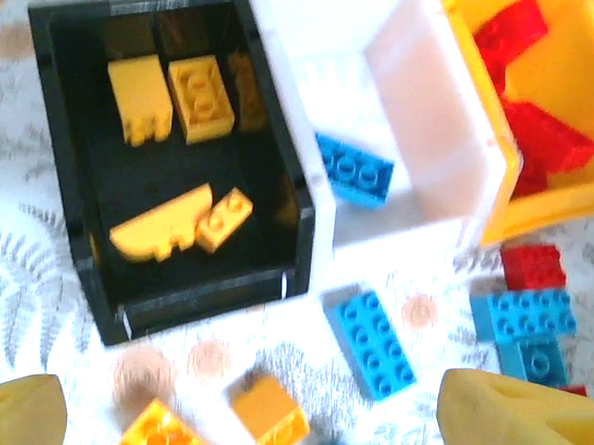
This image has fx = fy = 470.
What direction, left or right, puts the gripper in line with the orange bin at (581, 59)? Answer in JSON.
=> {"estimate": "right"}
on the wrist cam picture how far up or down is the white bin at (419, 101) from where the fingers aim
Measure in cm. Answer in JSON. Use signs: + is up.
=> {"up_cm": 0.7}
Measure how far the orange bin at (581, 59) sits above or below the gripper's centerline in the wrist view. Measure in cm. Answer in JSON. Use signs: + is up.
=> {"up_cm": 3.3}
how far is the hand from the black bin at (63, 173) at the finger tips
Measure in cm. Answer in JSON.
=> {"estimate_cm": 16.5}
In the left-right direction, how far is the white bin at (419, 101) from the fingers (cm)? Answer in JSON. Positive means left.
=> {"left_cm": -11.7}
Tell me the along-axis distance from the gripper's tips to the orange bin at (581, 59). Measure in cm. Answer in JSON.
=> {"estimate_cm": 27.4}
